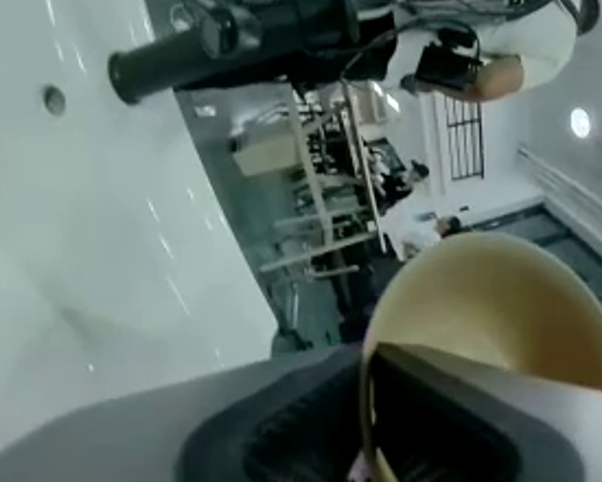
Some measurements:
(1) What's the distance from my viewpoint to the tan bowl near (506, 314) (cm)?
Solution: 12.7cm
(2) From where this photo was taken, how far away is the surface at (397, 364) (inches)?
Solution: 3.7in
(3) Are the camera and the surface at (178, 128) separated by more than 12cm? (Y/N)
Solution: Y
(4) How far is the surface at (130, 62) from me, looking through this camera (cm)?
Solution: 21.4cm
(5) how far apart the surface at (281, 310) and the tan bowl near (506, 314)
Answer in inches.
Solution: 84.4in
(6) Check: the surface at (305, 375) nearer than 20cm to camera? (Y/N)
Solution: Y
